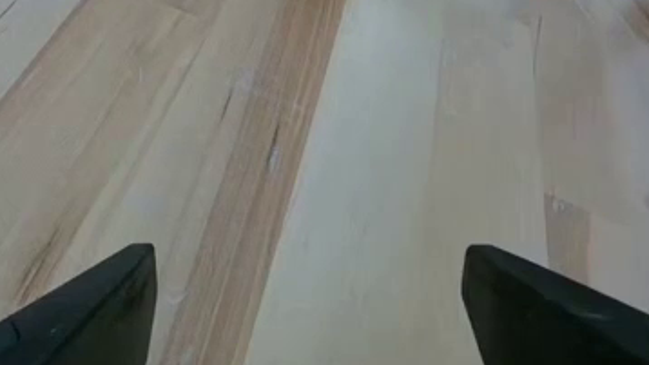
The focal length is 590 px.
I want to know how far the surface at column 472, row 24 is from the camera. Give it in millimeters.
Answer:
From the look of it, the surface at column 472, row 24 is 283 millimetres from the camera.
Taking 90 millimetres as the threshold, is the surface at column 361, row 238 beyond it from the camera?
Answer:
Yes.
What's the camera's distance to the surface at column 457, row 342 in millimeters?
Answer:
The surface at column 457, row 342 is at a depth of 183 millimetres.
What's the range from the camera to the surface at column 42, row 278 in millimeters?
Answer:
Measured from the camera, the surface at column 42, row 278 is 144 millimetres away.
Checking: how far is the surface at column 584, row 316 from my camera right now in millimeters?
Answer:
The camera is separated from the surface at column 584, row 316 by 80 millimetres.
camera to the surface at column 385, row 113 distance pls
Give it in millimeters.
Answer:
From the viewpoint of this photo, the surface at column 385, row 113 is 227 millimetres away.
